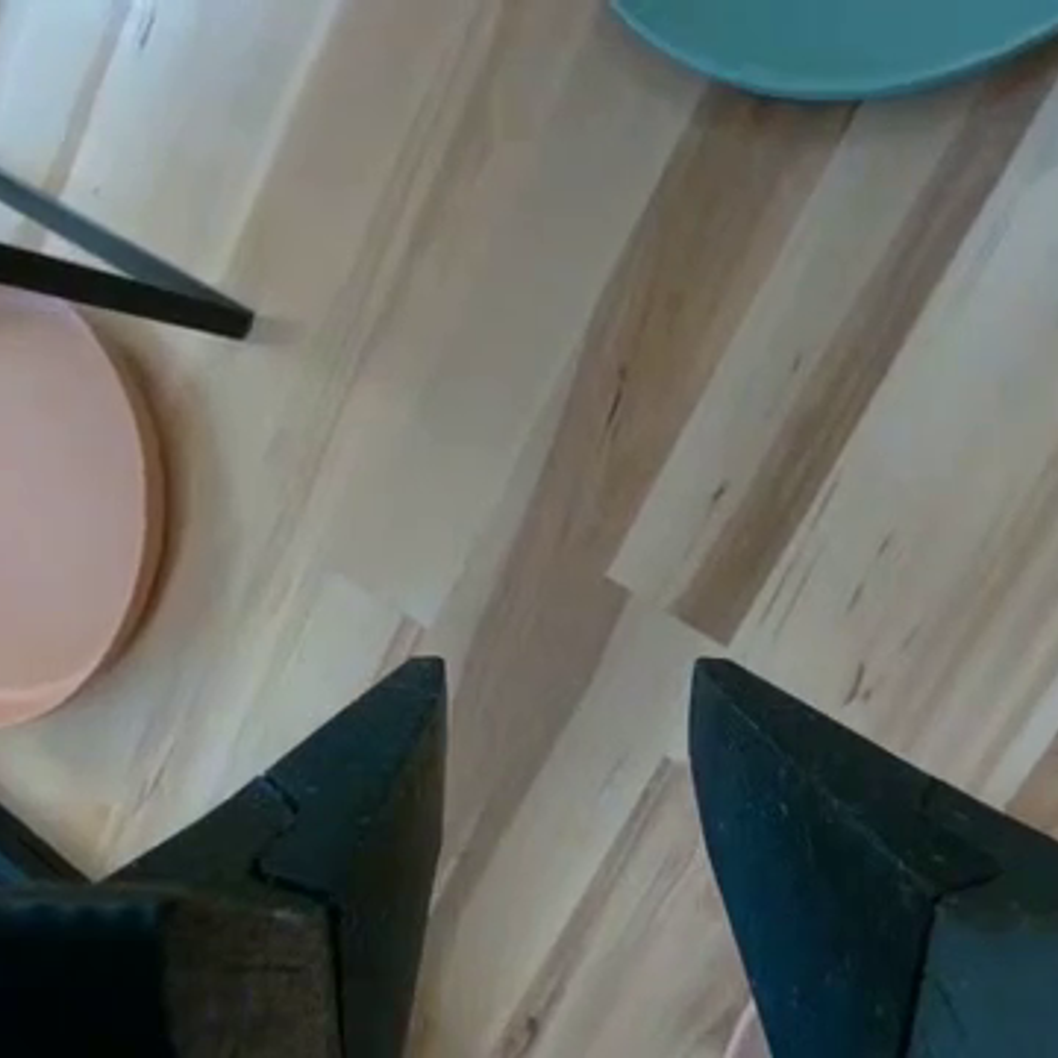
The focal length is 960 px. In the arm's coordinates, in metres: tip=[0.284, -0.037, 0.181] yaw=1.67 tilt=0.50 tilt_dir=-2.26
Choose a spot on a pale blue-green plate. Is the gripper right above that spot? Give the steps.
Pale blue-green plate: pixel (797, 48)
Where the gripper would land: (762, 599)
Offset right in the picture ≈ 0.012 m
Offset up in the picture ≈ 0.162 m
Picture right, in the arm's axes = (cos(yaw), sin(yaw)) = (cos(1.67), sin(1.67)) = (-0.099, 0.995)
Picture up, in the arm's axes = (-sin(yaw), cos(yaw)) = (-0.995, -0.099)
Move = offset right * picture right + offset up * picture up = 0.012 * (-0.099, 0.995) + 0.162 * (-0.995, -0.099) = (-0.162, -0.004) m
Target = tip + move = (0.284, -0.037) + (-0.162, -0.004) = (0.122, -0.041) m
Length of the move = sqrt((-0.162)^2 + (-0.004)^2) = 0.162 m
Lined up (within 0.02 m)? 0.162 >= 0.02, so no
